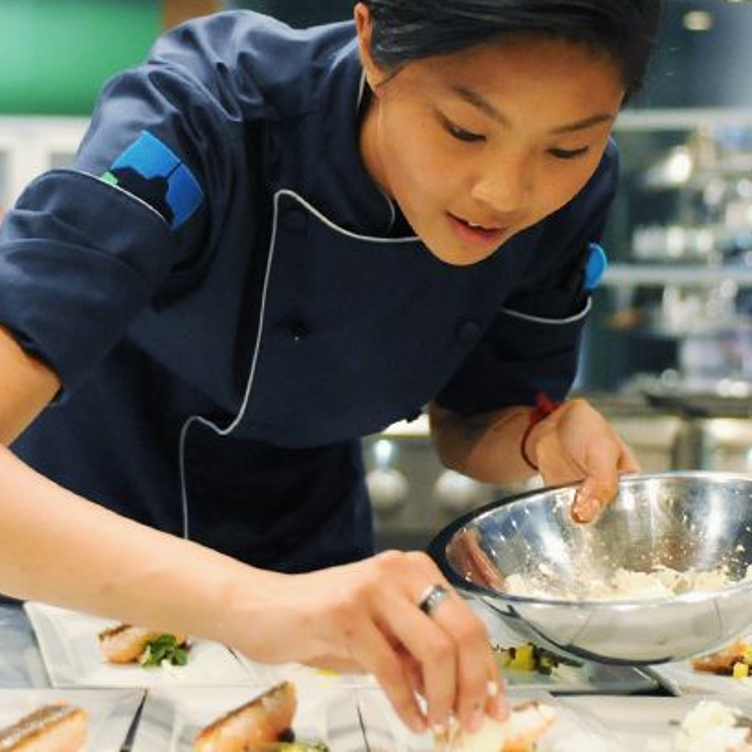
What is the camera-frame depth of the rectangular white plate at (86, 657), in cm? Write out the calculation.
Edges: (32, 632), (268, 681)
Physical size parallel to the image plane: about 24.0 cm
Size in the image = sqrt((268 - 32)^2 + (681 - 632)^2) = 241 px
Focal length: about 1370 px
Distance = focal length * physical size / size in the image = 1370 * 24.0 / 241 = 136.4 cm
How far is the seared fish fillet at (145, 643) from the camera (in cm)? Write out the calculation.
Edges: (98, 642), (191, 647)
Physical size parallel to the image plane: about 9.5 cm
Size in the image = sqrt((191 - 98)^2 + (647 - 642)^2) = 93 px
Distance = focal length * physical size / size in the image = 1370 * 9.5 / 93 = 139.9 cm
